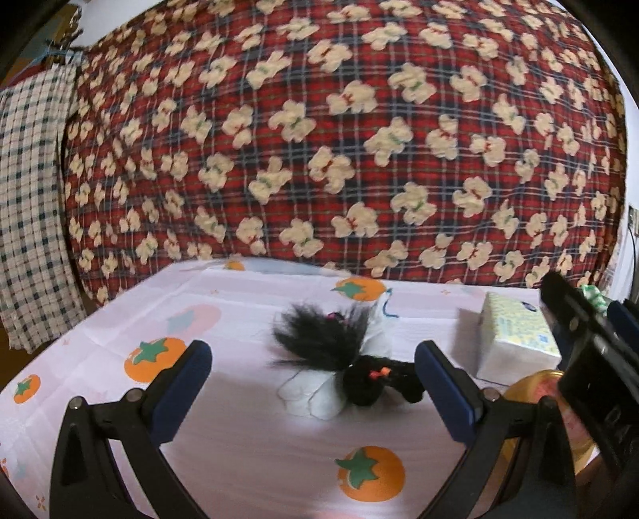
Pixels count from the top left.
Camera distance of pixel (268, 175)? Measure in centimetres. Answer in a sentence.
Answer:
The distance from the camera to pixel (268, 175) comes out to 38.3 cm.
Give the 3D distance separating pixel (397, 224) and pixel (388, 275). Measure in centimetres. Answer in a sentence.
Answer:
Going straight from pixel (397, 224) to pixel (388, 275) covers 10.4 cm.
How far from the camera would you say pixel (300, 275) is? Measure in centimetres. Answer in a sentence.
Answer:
Seen from the camera, pixel (300, 275) lies at a depth of 46.0 cm.
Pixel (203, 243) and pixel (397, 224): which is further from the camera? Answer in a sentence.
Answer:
Between pixel (397, 224) and pixel (203, 243), the one that lies farther from the camera is pixel (203, 243).
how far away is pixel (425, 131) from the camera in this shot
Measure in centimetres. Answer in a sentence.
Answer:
Pixel (425, 131) sits 31.0 cm from the camera.
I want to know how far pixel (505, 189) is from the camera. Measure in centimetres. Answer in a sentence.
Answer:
Seen from the camera, pixel (505, 189) lies at a depth of 31.4 cm.
